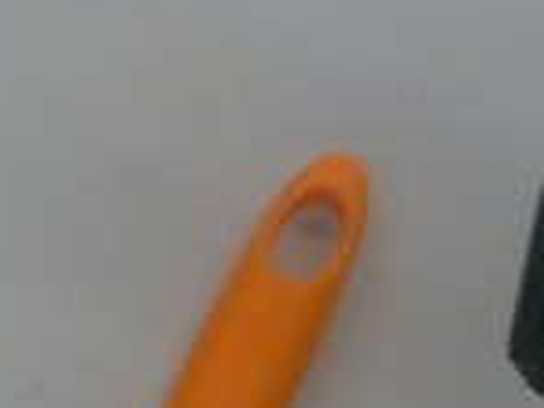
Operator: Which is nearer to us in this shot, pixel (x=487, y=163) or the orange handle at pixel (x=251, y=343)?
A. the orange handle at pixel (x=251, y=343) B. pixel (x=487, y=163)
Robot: A
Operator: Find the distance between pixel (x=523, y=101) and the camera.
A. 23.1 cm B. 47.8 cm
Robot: A
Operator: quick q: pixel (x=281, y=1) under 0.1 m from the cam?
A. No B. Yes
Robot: A
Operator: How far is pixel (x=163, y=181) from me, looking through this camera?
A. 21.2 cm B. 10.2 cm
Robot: A
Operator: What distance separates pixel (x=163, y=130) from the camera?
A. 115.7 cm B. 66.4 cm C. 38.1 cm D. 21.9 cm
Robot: D
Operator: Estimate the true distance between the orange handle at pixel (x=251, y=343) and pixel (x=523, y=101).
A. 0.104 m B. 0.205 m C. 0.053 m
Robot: A
